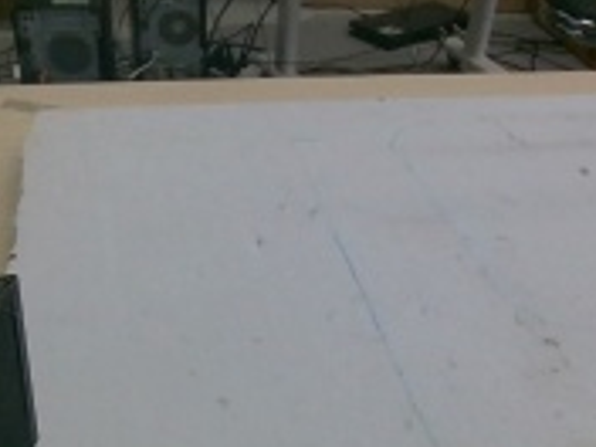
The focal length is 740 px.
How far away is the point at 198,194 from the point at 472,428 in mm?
164

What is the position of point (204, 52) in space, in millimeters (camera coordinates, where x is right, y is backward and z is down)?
(-208, -1670, -381)

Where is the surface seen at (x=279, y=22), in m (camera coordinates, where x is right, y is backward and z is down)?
(-0.045, -1.852, -0.498)

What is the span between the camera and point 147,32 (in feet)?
5.326

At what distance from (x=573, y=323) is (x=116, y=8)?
5.214 ft

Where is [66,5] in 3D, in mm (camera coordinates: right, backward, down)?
(-452, -1459, -425)

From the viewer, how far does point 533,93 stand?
19.29 inches

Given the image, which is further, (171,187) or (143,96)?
(143,96)

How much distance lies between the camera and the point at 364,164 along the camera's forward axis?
0.363m

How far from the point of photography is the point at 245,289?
27.5 cm

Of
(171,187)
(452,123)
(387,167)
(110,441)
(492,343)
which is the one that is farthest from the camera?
(452,123)

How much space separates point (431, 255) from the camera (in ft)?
0.990

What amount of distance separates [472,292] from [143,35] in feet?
4.821

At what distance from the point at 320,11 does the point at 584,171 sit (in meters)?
2.079

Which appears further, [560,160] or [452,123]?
[452,123]

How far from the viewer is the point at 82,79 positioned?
149.2cm

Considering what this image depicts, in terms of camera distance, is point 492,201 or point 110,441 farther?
point 492,201

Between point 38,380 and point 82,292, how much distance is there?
1.77 inches

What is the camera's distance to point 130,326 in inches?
9.99

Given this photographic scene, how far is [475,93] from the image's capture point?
18.13 inches

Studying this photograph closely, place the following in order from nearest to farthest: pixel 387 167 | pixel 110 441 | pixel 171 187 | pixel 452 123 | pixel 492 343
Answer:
pixel 110 441
pixel 492 343
pixel 171 187
pixel 387 167
pixel 452 123

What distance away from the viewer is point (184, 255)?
0.951ft

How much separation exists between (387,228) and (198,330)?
4.02 inches
